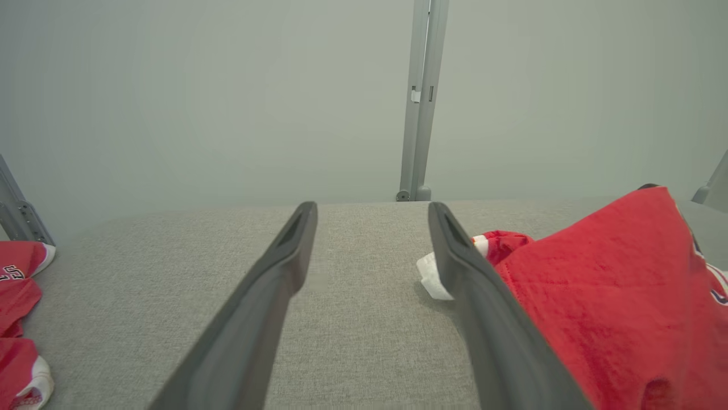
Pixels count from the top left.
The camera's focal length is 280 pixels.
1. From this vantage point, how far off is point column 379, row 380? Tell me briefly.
7.5 inches or so.
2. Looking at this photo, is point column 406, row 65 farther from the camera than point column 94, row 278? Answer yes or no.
yes
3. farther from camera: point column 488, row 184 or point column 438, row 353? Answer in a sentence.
Point column 488, row 184 is further away.
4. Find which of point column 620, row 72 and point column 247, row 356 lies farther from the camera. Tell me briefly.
Point column 620, row 72.
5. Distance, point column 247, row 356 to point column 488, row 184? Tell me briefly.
About 31.5 inches.
